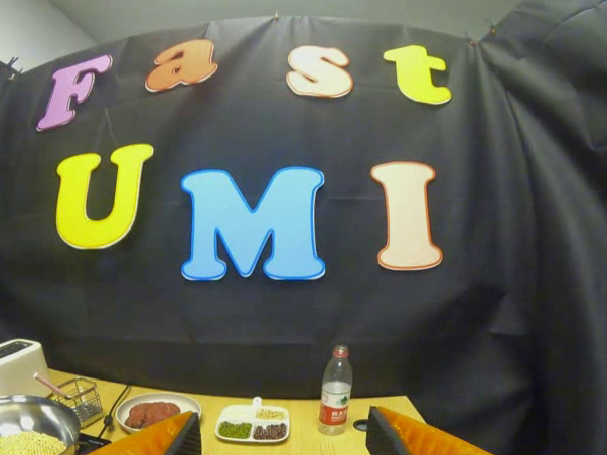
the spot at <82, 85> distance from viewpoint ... 32.1 inches
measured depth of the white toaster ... 16.5 inches
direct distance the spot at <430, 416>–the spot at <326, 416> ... 14.3 inches
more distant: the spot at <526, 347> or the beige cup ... no beige cup in view
